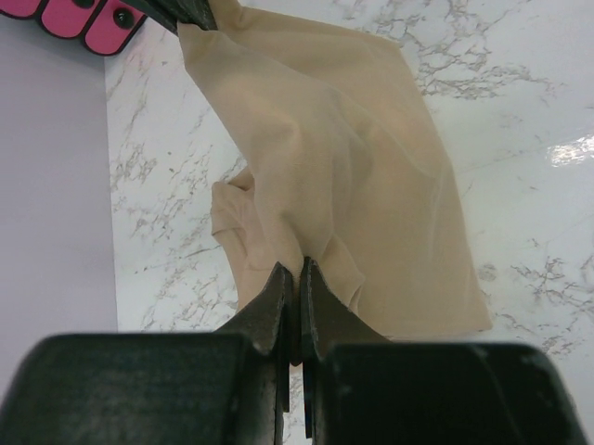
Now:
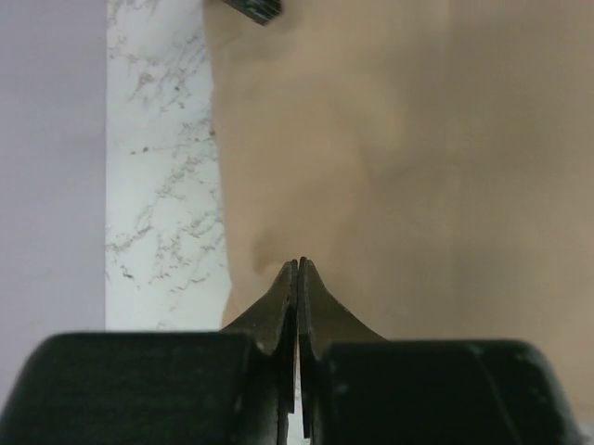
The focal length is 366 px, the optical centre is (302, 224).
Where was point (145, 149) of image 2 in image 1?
[145, 268]
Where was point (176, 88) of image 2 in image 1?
[163, 227]
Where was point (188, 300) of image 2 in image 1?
hidden
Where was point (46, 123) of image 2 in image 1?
[75, 262]
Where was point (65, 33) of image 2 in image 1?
[85, 201]
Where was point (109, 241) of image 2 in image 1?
hidden
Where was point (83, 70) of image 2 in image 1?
[96, 222]
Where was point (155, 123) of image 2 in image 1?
[151, 250]
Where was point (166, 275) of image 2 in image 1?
hidden
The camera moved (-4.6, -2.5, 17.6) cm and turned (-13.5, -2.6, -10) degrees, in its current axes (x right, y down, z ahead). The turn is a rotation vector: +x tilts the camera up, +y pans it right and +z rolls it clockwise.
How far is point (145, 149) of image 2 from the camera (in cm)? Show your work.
Match in image 1: (145, 268)
Lens distortion: small
With the camera's turn undone = (145, 268) rotated by (13.5, 2.6, 10) degrees = (165, 155)
Parallax in x = 165 - 145 = 20 px
Pixels from centre = 165 - 302 = -137 px
Depth = (focal length * move right - pixels from centre * move ahead) / parallax = (366 * (-4.6) - (-137) * 17.6) / 20 = (-1683.6 - (-2411.2)) / 20 = 727.6 / 20 = 36.4 cm
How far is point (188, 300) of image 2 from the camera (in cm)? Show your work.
Match in image 1: hidden, so can't triangulate
Depth by eye ≈ 31.7 cm
